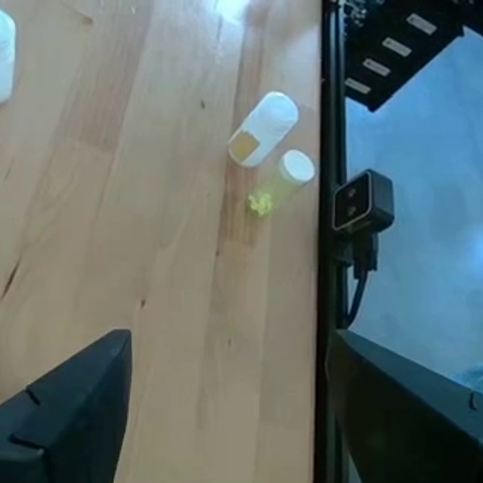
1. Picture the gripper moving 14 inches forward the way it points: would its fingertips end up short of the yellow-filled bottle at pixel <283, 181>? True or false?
False.
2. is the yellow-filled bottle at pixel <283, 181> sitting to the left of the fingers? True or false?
False.
